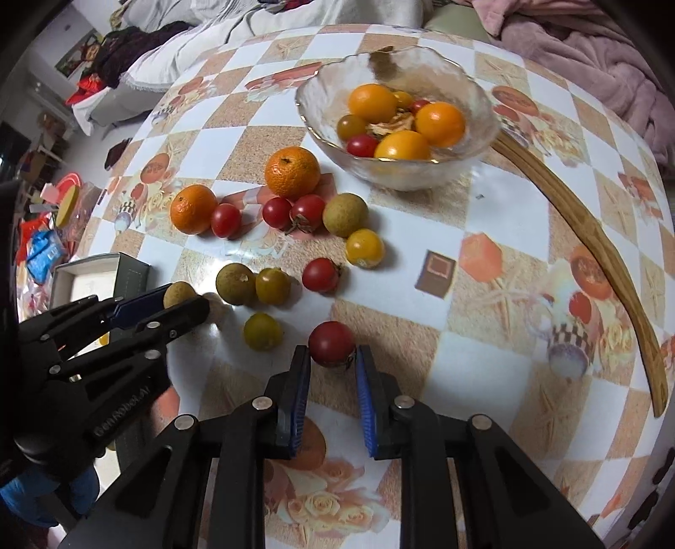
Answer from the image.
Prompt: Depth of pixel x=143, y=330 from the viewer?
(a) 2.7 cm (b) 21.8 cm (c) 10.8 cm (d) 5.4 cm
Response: c

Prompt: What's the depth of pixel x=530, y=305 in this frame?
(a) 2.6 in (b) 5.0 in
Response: b

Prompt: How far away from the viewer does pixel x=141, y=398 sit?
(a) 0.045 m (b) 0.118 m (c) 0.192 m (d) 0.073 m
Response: d

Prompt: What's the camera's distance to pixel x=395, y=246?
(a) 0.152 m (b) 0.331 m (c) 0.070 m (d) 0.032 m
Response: a

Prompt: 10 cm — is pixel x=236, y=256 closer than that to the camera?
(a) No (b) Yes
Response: a

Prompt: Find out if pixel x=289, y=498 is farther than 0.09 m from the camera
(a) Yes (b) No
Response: a

